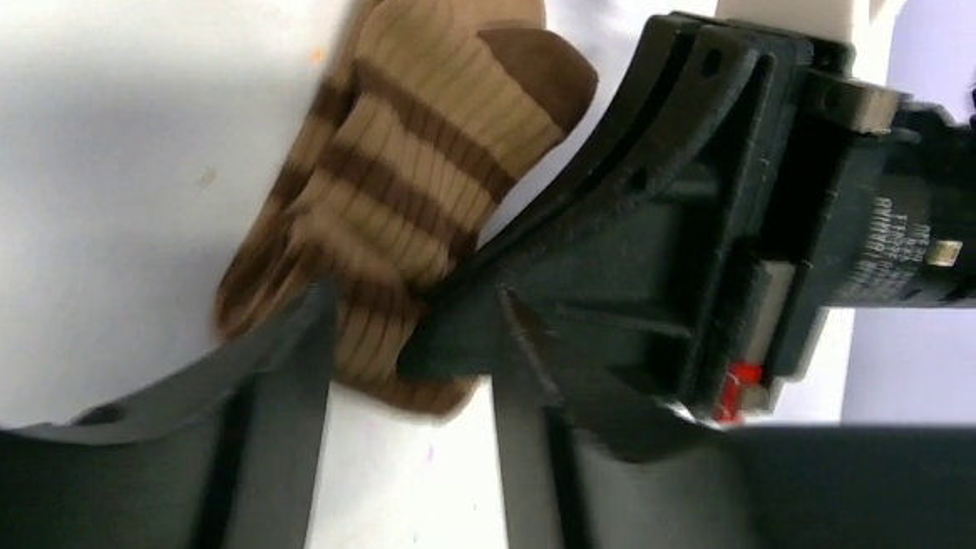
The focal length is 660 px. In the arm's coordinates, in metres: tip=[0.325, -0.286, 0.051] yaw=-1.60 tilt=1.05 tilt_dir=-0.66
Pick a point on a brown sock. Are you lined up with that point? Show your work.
Brown sock: pixel (461, 91)
Spot straight below the gripper: (345, 281)
Gap right in the image ≈ 0.042 m
Gap up in the image ≈ 0.051 m
Image right, in the arm's axes = (cos(yaw), sin(yaw)) = (cos(-1.60), sin(-1.60)) = (-0.029, -1.000)
Image up, in the arm's axes = (-sin(yaw), cos(yaw)) = (1.000, -0.029)
Move = gap right * image right + gap up * image up = 0.042 * (-0.029, -1.000) + 0.051 * (1.000, -0.029) = (0.050, -0.043) m
New position = tip + move = (0.325, -0.286) + (0.050, -0.043) = (0.375, -0.329) m
Distance to move = sqrt(0.050^2 + (-0.043)^2) = 0.066 m
Lined up (within 0.02 m)? 0.066 >= 0.02, so no
